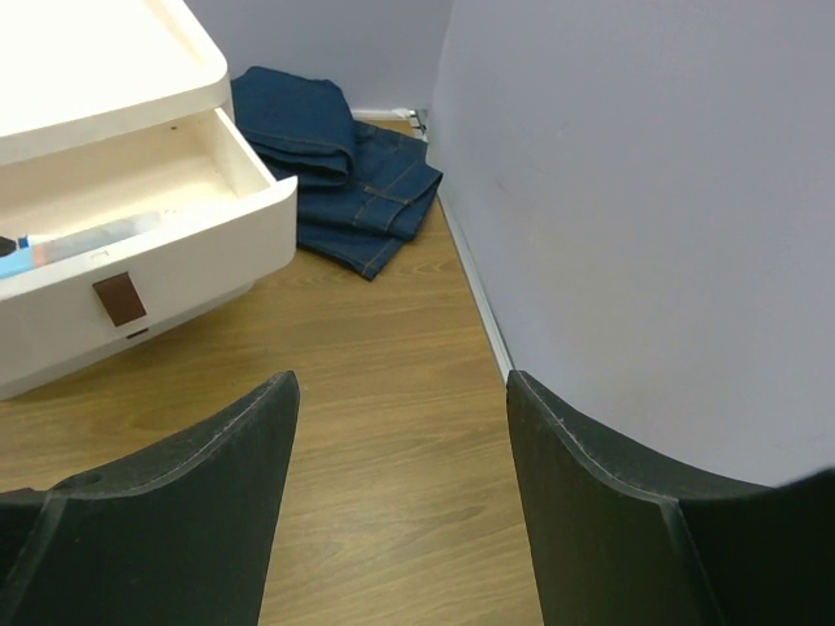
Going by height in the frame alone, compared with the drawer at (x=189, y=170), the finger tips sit lower.
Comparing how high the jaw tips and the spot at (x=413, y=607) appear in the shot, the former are higher.
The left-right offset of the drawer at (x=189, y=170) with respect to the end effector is 19 centimetres left.
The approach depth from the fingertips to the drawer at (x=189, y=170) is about 29 centimetres.
